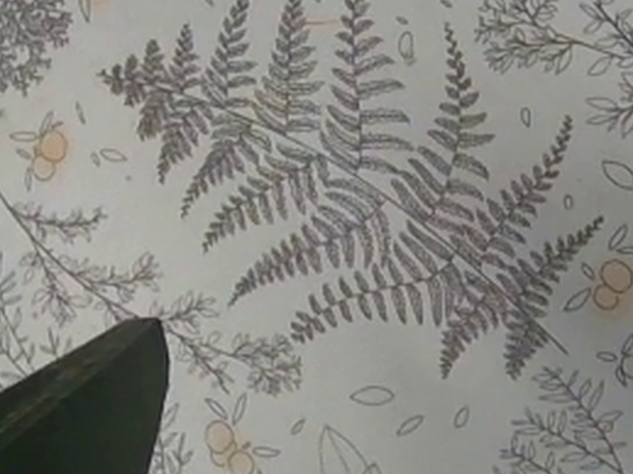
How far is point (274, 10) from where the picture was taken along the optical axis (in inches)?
11.19

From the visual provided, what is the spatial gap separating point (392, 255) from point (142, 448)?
0.141 meters

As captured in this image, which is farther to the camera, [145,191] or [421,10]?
[145,191]

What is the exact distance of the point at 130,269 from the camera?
30.1cm

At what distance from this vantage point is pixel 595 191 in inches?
9.85

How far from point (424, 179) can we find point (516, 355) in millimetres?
55

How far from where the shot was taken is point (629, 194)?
24.7cm

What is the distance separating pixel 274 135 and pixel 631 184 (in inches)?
4.06

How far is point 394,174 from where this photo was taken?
0.888 ft

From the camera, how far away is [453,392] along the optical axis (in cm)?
26.4

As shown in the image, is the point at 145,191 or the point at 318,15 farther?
the point at 145,191

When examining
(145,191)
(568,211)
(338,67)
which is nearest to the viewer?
(568,211)

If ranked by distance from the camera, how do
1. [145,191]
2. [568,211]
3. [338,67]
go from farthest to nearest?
[145,191] → [338,67] → [568,211]

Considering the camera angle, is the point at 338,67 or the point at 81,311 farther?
the point at 81,311

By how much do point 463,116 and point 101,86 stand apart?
11.6cm

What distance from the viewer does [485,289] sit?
0.856ft

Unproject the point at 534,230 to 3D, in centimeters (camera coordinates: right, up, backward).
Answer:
(5.9, 0.2, -25.6)

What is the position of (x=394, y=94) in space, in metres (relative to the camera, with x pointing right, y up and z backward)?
(0.022, 0.040, -0.271)

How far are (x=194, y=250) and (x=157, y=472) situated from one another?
0.224ft

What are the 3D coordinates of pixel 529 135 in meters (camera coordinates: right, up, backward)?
(0.058, 0.028, -0.257)

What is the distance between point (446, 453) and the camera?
0.869ft

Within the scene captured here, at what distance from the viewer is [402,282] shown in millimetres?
270

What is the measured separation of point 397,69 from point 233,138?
5.4 cm
